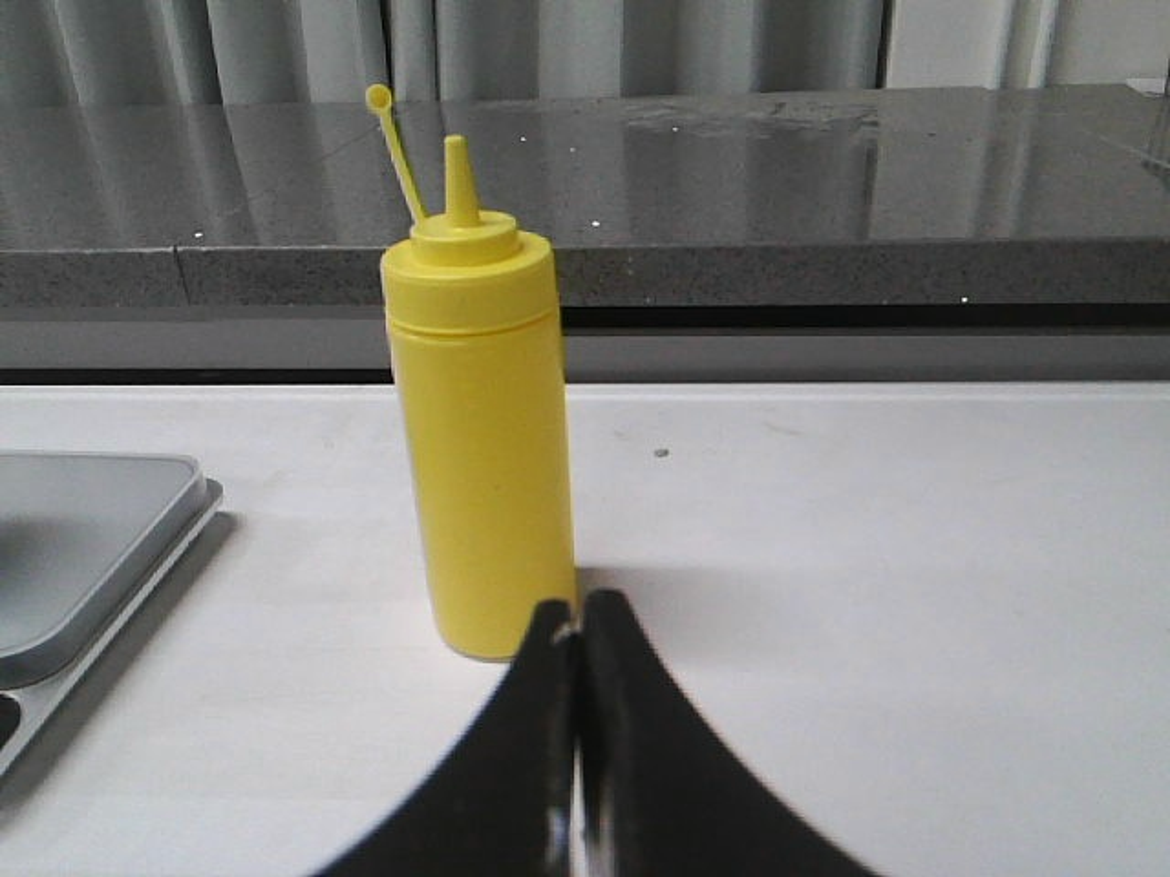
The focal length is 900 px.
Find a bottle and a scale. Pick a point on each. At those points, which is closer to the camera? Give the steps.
Bottle: at (468, 284), depth ≈ 29.9 cm
Scale: at (95, 525), depth ≈ 40.7 cm
Depths: 29.9 < 40.7
Closer to the camera: bottle
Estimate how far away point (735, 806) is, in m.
0.069
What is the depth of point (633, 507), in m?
0.469
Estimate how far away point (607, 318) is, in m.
0.593
